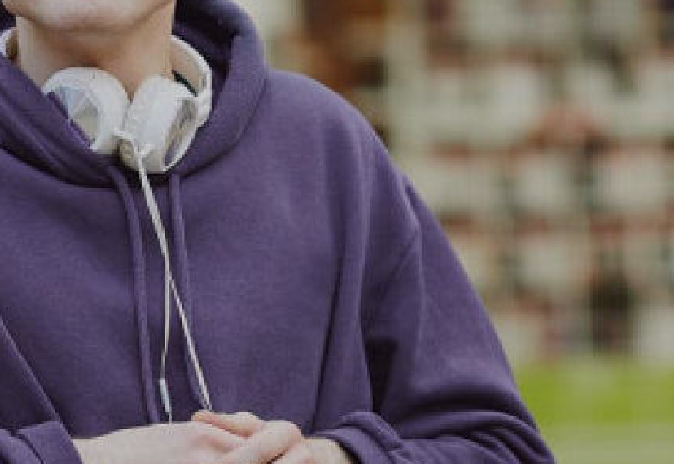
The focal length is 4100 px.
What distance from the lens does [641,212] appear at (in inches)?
682

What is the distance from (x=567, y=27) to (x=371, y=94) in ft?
3.04

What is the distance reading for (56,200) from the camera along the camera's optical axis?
3030 mm

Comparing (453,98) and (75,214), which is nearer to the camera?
(75,214)

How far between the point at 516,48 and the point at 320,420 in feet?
46.7

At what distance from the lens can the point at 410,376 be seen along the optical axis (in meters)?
3.23

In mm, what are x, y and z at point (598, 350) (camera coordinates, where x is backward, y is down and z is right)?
(-17383, 503, 1111)

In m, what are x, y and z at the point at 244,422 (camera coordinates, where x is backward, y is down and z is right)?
(-2.93, 0.14, -0.07)

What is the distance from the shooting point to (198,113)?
3.15 metres

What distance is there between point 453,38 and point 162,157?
14.4 metres

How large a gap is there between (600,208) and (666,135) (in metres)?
0.42

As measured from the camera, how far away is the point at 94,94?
3.07 meters

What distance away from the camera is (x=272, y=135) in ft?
10.7

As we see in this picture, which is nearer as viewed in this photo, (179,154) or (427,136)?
(179,154)

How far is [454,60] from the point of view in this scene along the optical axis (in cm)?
1741

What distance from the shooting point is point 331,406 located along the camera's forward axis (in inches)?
126

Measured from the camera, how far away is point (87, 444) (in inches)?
113

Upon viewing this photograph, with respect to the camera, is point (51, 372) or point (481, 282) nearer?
point (51, 372)

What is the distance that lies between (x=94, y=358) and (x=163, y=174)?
20 cm

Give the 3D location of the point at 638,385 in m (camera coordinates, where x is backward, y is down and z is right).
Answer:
(-17.18, 0.64, 1.26)

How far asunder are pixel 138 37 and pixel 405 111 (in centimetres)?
1428
